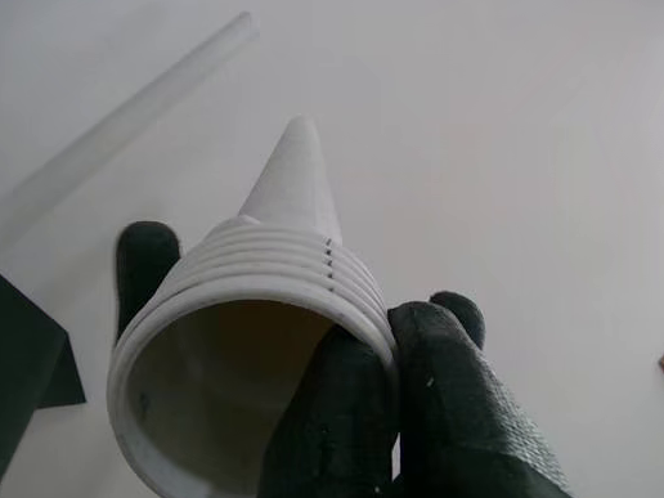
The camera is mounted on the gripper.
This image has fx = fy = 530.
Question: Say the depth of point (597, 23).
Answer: 33.1 inches

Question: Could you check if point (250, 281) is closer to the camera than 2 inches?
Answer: No

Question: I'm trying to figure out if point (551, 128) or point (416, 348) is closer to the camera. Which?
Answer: Point (416, 348)

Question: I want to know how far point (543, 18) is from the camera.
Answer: 32.3 inches

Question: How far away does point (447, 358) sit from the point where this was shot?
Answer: 2.8 inches

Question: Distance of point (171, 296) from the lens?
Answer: 3.0 inches

